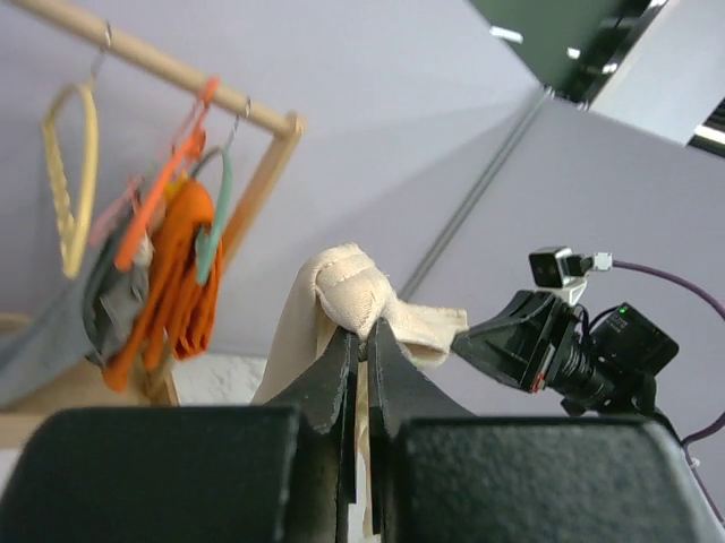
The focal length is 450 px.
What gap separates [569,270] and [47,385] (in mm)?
804

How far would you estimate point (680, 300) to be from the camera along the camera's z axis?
83.3cm

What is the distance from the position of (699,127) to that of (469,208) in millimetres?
1585

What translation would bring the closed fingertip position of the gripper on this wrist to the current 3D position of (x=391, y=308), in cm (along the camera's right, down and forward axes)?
(0.9, -0.7, 0.3)

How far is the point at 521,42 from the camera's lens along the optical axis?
5.777ft

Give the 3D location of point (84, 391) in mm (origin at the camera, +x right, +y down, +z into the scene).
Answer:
(-485, 203, 749)

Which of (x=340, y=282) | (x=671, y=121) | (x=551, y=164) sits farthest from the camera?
(x=671, y=121)

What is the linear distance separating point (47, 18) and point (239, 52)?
323mm

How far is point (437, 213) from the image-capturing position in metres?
1.172

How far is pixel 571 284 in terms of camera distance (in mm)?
464

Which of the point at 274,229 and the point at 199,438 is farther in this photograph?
the point at 274,229

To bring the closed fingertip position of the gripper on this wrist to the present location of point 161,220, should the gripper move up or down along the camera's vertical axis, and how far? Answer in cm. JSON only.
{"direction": "up", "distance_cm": 9.1}

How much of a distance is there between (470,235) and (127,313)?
2.858ft

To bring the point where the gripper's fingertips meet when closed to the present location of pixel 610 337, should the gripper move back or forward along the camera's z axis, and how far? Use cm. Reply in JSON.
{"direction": "forward", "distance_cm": 30.6}

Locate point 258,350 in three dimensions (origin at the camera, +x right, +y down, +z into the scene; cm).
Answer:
(-28.4, 19.8, 114.5)

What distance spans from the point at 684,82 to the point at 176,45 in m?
1.959

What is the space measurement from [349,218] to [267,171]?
398 millimetres

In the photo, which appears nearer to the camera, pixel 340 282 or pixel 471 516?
pixel 471 516

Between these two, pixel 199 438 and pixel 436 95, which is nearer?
pixel 199 438

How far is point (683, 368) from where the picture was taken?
80.2 cm

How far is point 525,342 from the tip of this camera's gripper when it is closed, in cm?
32.5

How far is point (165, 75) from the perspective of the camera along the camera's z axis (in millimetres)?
525

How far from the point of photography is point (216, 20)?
0.684 m

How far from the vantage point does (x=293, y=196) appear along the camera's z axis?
3.097ft

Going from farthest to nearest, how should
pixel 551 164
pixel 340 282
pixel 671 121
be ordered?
pixel 671 121 > pixel 551 164 > pixel 340 282

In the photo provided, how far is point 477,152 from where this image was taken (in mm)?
1116

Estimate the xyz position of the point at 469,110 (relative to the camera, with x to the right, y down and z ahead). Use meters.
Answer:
(0.235, -0.380, 1.029)
